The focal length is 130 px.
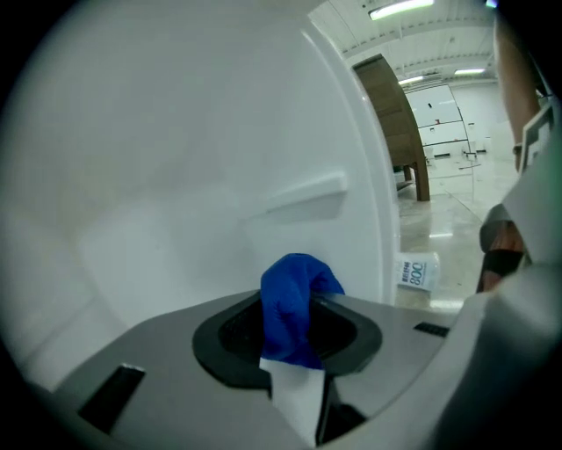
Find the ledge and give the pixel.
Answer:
(299, 195)

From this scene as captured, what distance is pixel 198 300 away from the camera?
0.423 feet

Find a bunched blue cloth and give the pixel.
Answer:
(294, 299)

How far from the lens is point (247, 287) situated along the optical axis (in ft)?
0.55
